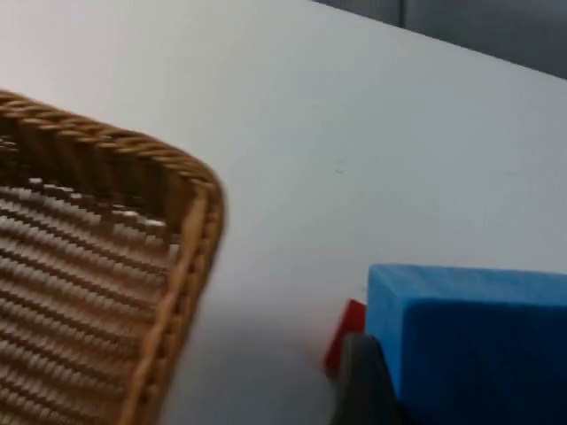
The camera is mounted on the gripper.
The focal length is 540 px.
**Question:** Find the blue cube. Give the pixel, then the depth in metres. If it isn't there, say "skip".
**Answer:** 469,336, 0.095 m

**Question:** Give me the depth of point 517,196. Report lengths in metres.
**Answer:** approximately 0.463 m

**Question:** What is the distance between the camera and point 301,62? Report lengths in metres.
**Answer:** approximately 0.541 m

